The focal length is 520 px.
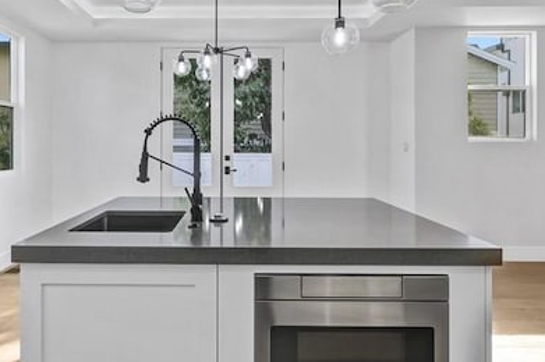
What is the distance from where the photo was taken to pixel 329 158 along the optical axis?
240 inches

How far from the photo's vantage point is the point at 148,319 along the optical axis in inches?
63.7

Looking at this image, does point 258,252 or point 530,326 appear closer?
point 258,252

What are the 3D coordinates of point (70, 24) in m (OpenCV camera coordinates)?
(-2.04, -1.58, 4.97)

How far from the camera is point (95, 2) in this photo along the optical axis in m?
4.84

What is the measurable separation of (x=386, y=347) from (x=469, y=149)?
4397 millimetres

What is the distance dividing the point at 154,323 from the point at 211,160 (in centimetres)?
443

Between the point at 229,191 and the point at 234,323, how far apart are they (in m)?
4.44

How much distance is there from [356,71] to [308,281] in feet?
15.5

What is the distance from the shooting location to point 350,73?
19.7 ft

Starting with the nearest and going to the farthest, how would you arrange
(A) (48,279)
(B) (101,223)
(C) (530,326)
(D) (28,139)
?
(A) (48,279) < (B) (101,223) < (C) (530,326) < (D) (28,139)

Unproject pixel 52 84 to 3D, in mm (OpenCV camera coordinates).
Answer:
(-2591, -1137, 5814)

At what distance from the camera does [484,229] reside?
18.8 ft

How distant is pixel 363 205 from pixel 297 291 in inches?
46.2

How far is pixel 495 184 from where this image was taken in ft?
18.7

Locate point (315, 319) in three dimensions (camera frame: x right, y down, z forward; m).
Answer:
(0.13, 0.43, 1.64)

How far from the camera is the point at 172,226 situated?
2427 mm

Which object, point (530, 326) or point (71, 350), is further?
point (530, 326)

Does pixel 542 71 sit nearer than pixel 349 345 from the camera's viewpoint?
No

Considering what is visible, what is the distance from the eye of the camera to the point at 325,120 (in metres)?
6.06

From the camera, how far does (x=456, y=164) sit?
18.5 ft

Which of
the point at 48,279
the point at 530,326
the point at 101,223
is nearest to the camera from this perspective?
the point at 48,279

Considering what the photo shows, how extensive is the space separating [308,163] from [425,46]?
1.80m
